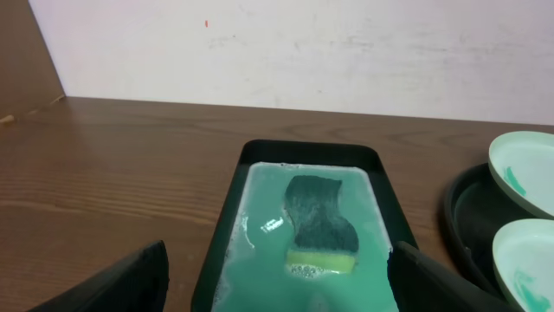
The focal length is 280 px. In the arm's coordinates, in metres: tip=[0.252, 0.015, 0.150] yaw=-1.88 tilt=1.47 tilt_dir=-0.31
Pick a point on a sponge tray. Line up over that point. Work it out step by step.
Sponge tray: pixel (226, 216)
Spot straight below the gripper: below the picture
Offset right in the picture ≈ -0.053 m
Offset up in the picture ≈ 0.170 m
Picture right, in the arm's axes = (cos(yaw), sin(yaw)) = (cos(-1.88), sin(-1.88)) = (-0.304, -0.953)
Picture up, in the arm's axes = (-sin(yaw), cos(yaw)) = (0.953, -0.304)
Move = offset right * picture right + offset up * picture up = -0.053 * (-0.304, -0.953) + 0.170 * (0.953, -0.304) = (0.178, -0.001) m
Target = tip + move = (0.252, 0.015) + (0.178, -0.001) = (0.430, 0.014) m
Length of the move = sqrt(0.178^2 + (-0.001)^2) = 0.178 m
Lined up to begin with (within 0.02 m)? 0.178 >= 0.02, so no
